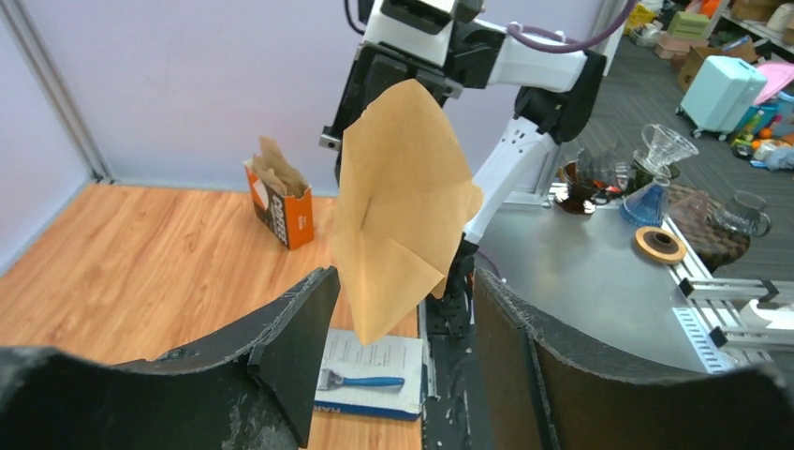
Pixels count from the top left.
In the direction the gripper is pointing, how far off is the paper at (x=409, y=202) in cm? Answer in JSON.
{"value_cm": 3.6}
